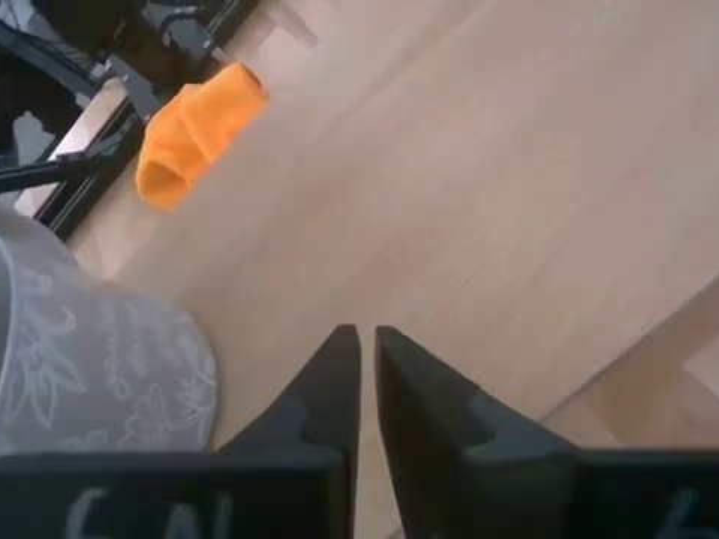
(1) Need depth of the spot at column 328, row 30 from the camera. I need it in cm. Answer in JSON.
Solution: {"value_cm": 23.9}
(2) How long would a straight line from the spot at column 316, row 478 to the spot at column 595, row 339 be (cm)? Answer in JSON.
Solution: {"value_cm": 12.6}
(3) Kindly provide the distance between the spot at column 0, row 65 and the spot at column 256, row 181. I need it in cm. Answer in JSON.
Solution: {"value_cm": 182.3}
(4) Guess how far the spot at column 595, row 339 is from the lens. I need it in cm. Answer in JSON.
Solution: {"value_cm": 13.8}
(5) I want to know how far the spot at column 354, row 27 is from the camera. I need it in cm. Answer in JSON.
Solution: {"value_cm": 22.9}
